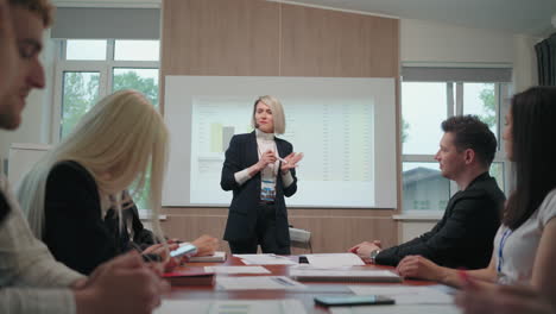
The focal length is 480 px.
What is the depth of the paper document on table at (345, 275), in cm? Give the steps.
Edge pixels: (289, 275), (400, 276)
True size across the line of sight ≈ 34.9 cm
Size in the image = √((400 - 289)² + (276 - 275)²) = 111 px
Depth = focal length · true size / size in the image = 480 · 34.9 / 111 = 150.9 cm
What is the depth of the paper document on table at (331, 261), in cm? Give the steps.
Edge pixels: (307, 260), (361, 259)
True size across the line of sight ≈ 23.2 cm
Size in the image = √((361 - 307)² + (260 - 259)²) = 54 px
Depth = focal length · true size / size in the image = 480 · 23.2 / 54 = 206.2 cm
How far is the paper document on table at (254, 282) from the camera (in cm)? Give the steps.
Edge pixels: (215, 284), (303, 284)
True size across the line of sight ≈ 25.9 cm
Size in the image = 303 - 215 = 88 px
Depth = focal length · true size / size in the image = 480 · 25.9 / 88 = 141.3 cm
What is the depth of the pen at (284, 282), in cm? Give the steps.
Edge pixels: (274, 279), (295, 284)
True size across the line of sight ≈ 6.7 cm
Size in the image = √((295 - 274)² + (284 - 279)²) = 22 px
Depth = focal length · true size / size in the image = 480 · 6.7 / 22 = 146.2 cm
